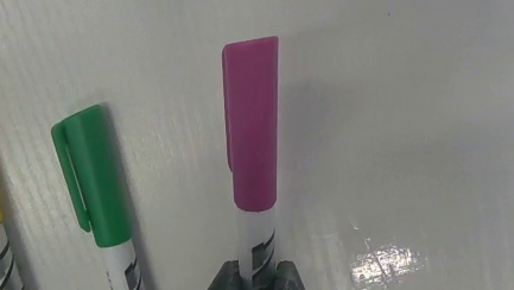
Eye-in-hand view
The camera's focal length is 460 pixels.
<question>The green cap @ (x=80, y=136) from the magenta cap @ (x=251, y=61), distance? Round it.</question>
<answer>6 cm</answer>
